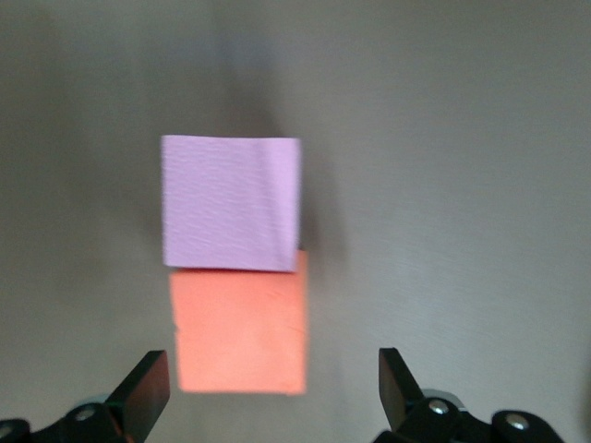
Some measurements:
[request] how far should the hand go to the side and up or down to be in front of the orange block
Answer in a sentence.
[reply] The planar move that aligns the end effector with the orange block is 1.6 cm to the left and 1.2 cm up.
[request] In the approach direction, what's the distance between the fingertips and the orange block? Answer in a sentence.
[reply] The forward offset of the orange block from the gripper's fingertips along the tool axis is 0.8 cm.
